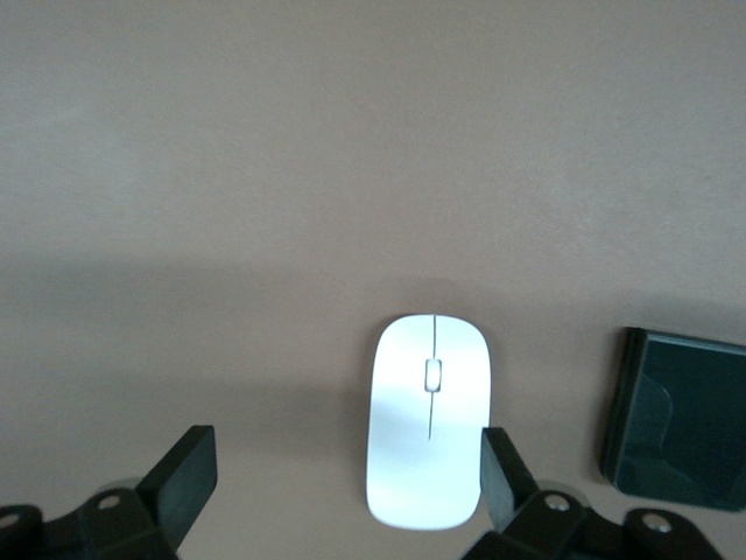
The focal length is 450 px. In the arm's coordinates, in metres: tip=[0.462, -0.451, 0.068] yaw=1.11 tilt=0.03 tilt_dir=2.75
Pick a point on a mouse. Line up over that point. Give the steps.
Mouse: at (431, 362)
Spot straight below the gripper: (357, 394)
Offset right in the picture ≈ 0.037 m
Offset up in the picture ≈ 0.023 m
Picture right, in the arm's axes = (cos(yaw), sin(yaw)) = (cos(1.11), sin(1.11)) = (0.445, 0.896)
Picture up, in the arm's axes = (-sin(yaw), cos(yaw)) = (-0.896, 0.445)
Move = offset right · picture right + offset up · picture up = 0.037 · (0.445, 0.896) + 0.023 · (-0.896, 0.445) = (-0.004, 0.043) m
Goal = tip + move = (0.462, -0.451) + (-0.004, 0.043) = (0.458, -0.408) m
Distance to move = √((-0.004)² + 0.043²) = 0.043 m
Lined up already (within 0.02 m)? 0.043 ≥ 0.02, so no
